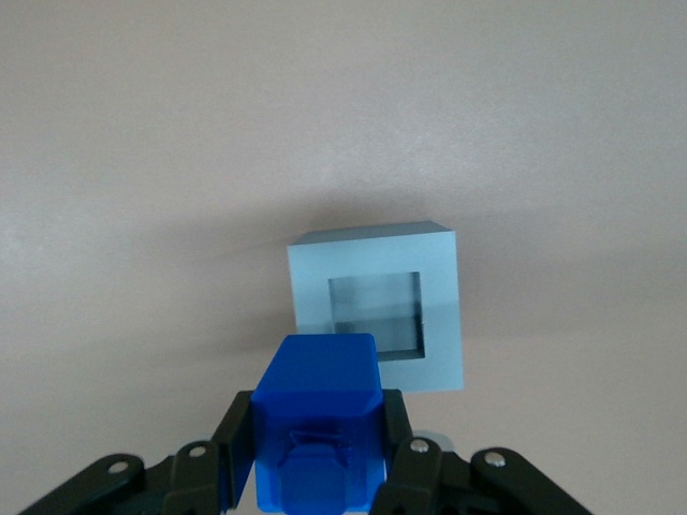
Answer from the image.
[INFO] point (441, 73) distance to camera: 11 in.
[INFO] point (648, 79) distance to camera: 11 in.
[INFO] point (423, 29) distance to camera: 11 in.
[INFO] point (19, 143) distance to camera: 12 in.
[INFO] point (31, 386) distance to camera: 13 in.
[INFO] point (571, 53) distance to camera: 11 in.
